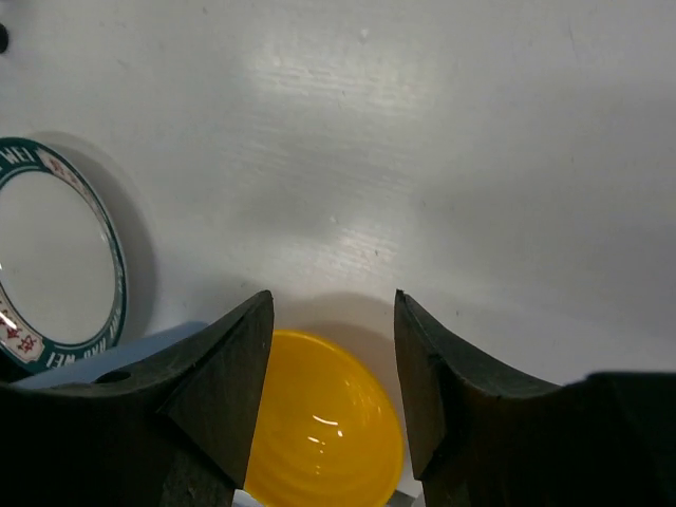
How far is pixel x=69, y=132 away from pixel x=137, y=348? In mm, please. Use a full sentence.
The estimated distance from pixel x=137, y=348 to pixel x=69, y=132 is 187 mm.
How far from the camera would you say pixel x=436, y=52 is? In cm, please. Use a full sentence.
Along the camera's viewing axis, pixel x=436, y=52 is 22.2 cm out.
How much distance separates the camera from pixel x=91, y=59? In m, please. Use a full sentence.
The estimated depth of pixel x=91, y=59 from the camera is 0.302 m.
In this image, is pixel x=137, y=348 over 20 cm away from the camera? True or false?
True
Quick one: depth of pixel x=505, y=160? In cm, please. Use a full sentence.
Pixel x=505, y=160 has a depth from the camera of 22.1 cm.
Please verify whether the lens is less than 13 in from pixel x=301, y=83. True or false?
True
